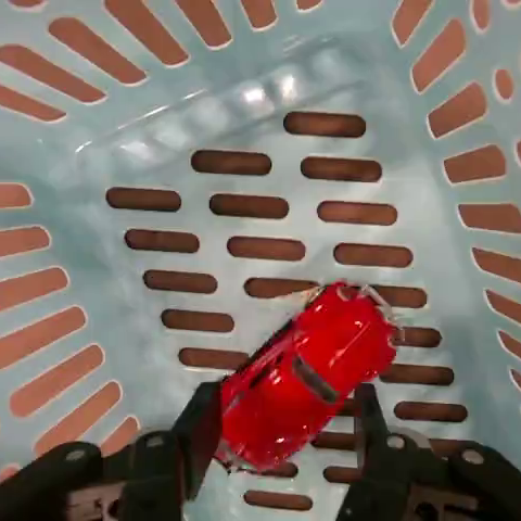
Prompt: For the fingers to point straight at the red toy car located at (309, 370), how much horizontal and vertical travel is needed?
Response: 7 mm to the right, then 6 mm up

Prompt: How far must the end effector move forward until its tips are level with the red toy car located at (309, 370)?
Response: 17 mm

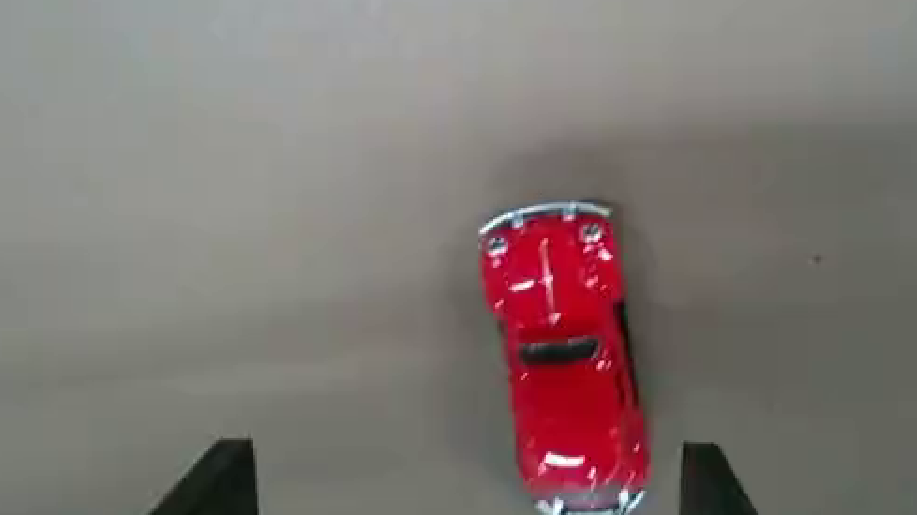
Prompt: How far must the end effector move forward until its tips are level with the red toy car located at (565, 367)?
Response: 77 mm

